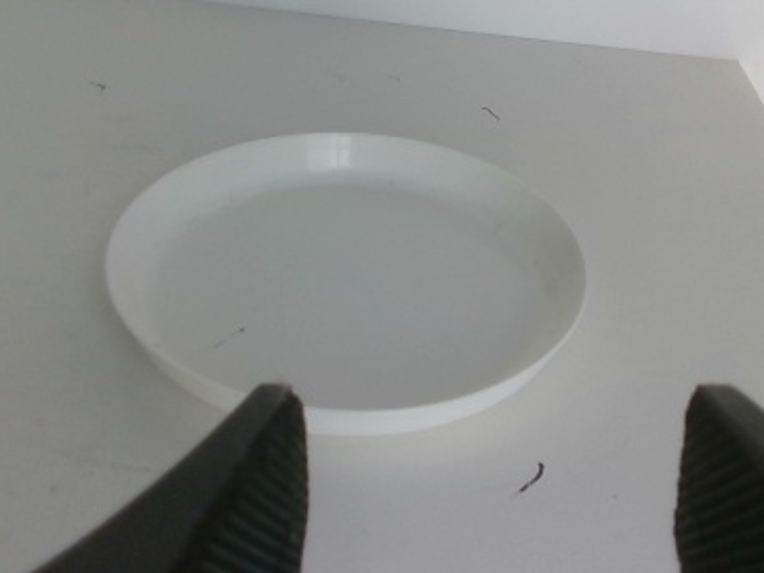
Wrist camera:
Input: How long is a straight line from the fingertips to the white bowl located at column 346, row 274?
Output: Looks like 10.9 in.
